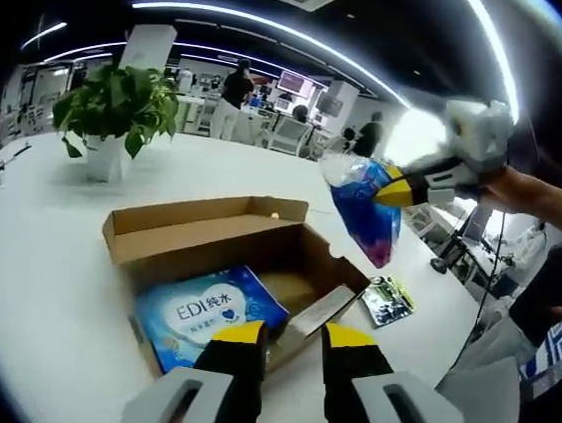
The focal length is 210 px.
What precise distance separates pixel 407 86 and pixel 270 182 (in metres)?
4.633

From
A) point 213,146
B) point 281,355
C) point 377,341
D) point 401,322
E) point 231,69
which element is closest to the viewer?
point 281,355

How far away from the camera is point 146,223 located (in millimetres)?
304

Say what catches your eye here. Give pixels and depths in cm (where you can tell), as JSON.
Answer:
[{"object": "open brown shoe box", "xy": [266, 235], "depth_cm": 30.6}, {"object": "small dark printed packet", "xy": [386, 301], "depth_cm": 37.0}, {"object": "blue tissue pack", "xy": [205, 316], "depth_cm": 21.1}, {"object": "potted green plant", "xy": [116, 112]}]

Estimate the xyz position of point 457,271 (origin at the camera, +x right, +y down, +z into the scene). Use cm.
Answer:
(187.1, 60.7, 157.9)

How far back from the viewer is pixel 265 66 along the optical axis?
502.3 centimetres

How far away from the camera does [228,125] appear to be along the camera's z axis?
8.346 ft

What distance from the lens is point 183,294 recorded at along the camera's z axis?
22.3cm

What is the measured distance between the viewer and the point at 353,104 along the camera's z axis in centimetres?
509.7

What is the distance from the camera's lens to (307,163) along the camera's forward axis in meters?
1.139

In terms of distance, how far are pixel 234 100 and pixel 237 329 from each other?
276.0 centimetres

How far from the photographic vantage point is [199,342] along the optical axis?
0.180 metres

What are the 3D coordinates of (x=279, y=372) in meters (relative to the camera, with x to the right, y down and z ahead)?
(-0.006, 0.197, 0.204)

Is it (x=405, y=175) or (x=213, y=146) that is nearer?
(x=405, y=175)

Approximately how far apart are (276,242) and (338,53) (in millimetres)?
4325

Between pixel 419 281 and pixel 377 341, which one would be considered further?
pixel 419 281

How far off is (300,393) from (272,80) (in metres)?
6.722

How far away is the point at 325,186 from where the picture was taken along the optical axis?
0.888 m
